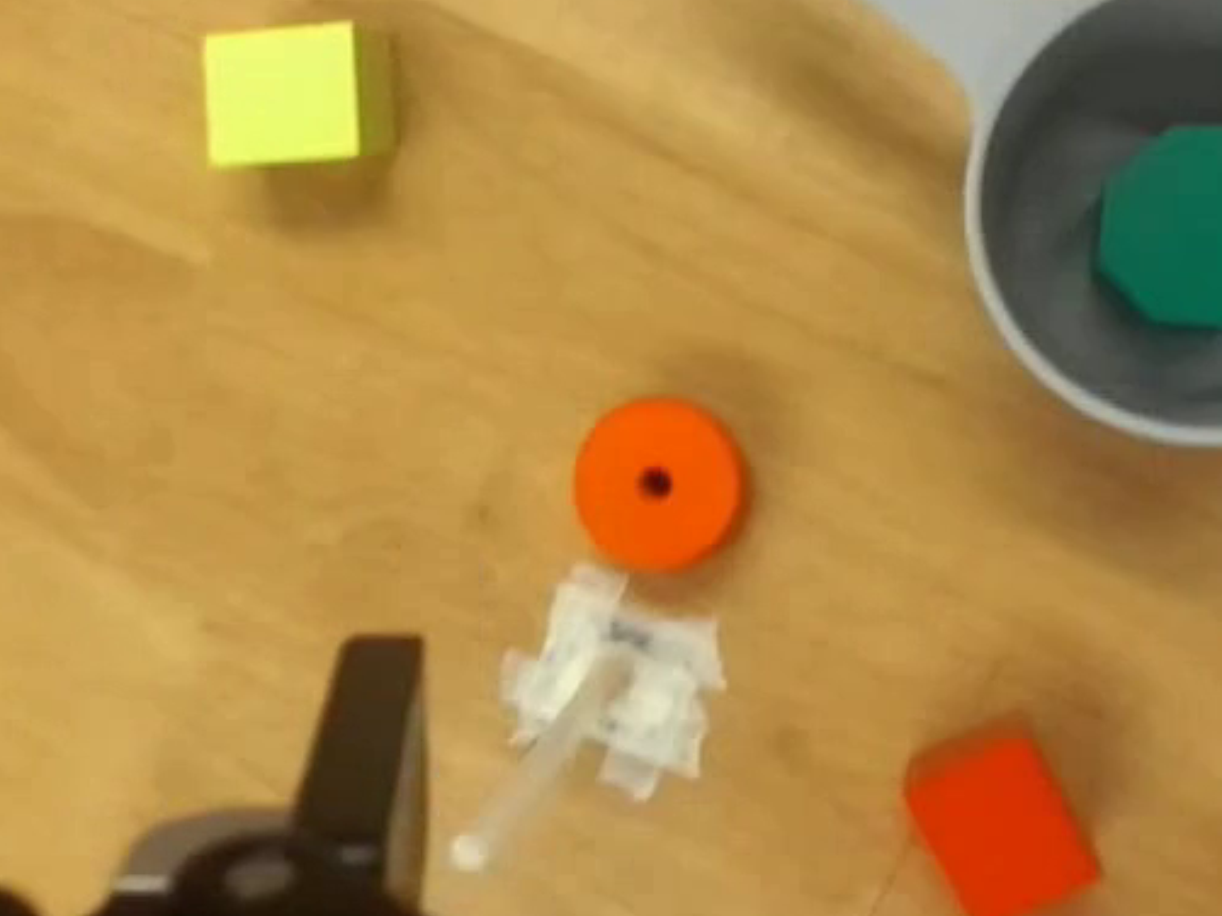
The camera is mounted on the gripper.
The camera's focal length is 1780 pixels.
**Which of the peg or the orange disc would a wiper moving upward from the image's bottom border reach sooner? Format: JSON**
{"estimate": "the peg"}

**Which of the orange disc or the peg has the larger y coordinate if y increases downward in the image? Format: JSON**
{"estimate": "the peg"}

